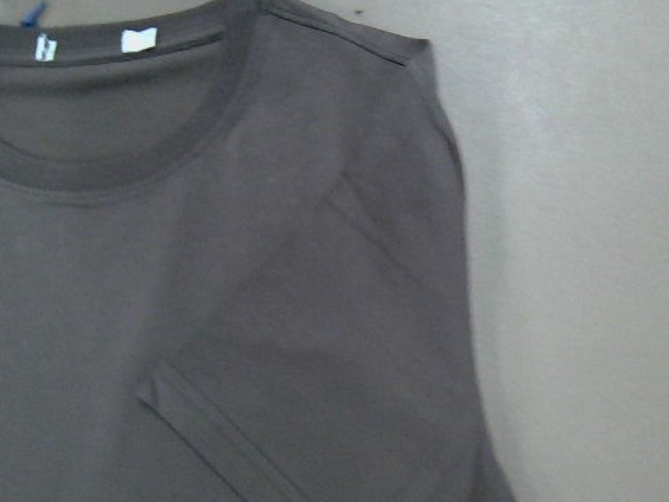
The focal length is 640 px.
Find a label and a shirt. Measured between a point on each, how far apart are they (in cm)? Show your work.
Label: pixel (136, 41), depth: about 35.2 cm
Shirt: pixel (189, 395), depth: about 32.5 cm
Gap in the image plane: about 19.3 cm
Depth gap = 35.2 - 32.5 = 2.7 cm
Distance = sqrt(gap in the image plane^2 + depth gap^2) = sqrt(19.3^2 + 2.7^2) = 19.5 cm
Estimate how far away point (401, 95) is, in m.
0.333
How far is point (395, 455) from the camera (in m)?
0.310
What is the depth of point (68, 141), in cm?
35.1
